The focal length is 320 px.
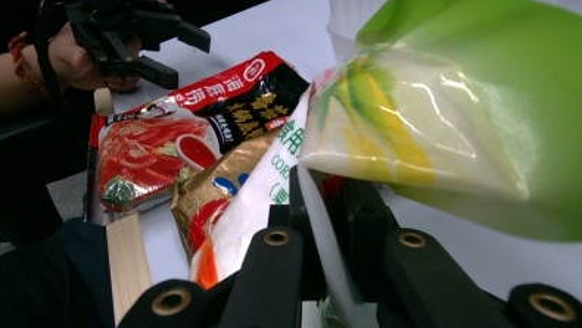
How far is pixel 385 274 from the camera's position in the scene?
0.07 m

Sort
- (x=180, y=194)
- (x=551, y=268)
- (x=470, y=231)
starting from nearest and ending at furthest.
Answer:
(x=551, y=268) → (x=470, y=231) → (x=180, y=194)

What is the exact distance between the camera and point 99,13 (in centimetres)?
32.3

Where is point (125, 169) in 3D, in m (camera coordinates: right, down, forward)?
(-0.123, 0.004, 0.240)

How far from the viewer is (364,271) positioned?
0.245 feet

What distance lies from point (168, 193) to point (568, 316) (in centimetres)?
23.3

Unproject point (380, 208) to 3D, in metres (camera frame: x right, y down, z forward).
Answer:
(0.021, 0.010, 0.075)

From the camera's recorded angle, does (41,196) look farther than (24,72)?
Yes

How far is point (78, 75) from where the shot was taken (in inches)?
14.68

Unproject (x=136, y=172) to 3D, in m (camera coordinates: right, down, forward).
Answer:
(-0.115, 0.007, 0.238)

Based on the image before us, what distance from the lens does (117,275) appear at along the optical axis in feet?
0.75

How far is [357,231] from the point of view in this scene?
0.07m

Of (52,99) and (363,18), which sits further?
(52,99)

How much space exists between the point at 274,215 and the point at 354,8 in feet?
0.97

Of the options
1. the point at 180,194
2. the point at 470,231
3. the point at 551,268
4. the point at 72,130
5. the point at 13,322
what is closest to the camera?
the point at 551,268

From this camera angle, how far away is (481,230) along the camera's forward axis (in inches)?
7.30

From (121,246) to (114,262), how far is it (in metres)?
0.01

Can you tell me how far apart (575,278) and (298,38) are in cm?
38.3

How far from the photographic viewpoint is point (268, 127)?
0.853 feet

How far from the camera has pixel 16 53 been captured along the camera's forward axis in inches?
14.48

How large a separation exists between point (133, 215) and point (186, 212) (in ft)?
0.28

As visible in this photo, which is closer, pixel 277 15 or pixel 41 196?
pixel 41 196

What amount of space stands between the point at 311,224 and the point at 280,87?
244mm
